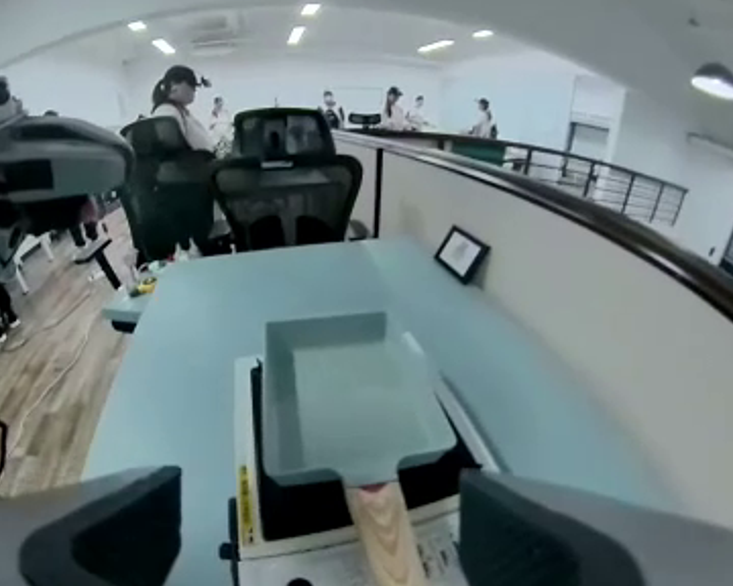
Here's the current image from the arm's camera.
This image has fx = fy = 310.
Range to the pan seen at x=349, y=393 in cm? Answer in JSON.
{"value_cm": 32.5}

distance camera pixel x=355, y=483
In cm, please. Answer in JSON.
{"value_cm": 20.5}

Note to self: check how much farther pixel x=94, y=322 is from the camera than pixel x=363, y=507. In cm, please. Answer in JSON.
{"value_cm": 148.5}

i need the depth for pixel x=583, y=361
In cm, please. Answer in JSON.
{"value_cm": 52.1}

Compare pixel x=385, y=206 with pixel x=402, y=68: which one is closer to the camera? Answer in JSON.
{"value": "pixel x=385, y=206"}

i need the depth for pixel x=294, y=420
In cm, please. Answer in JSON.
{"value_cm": 29.1}

